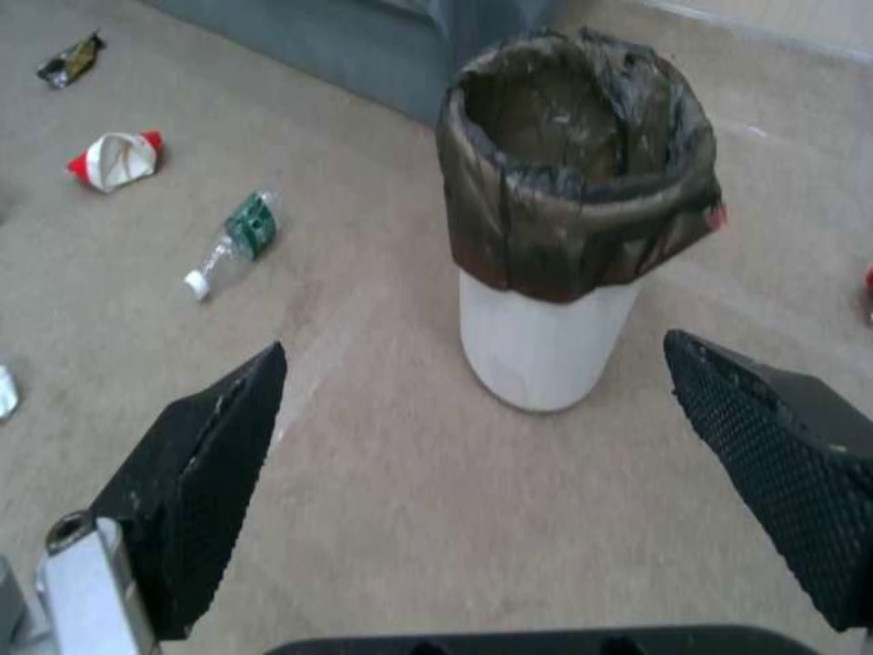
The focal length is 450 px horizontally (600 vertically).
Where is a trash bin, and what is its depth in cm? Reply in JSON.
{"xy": [577, 139], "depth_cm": 54.0}
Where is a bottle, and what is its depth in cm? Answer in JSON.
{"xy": [246, 233], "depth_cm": 66.4}
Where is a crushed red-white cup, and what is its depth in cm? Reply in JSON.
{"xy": [123, 157], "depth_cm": 77.8}
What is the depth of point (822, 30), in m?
1.151
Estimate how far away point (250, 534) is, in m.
0.452
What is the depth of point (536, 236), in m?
0.389
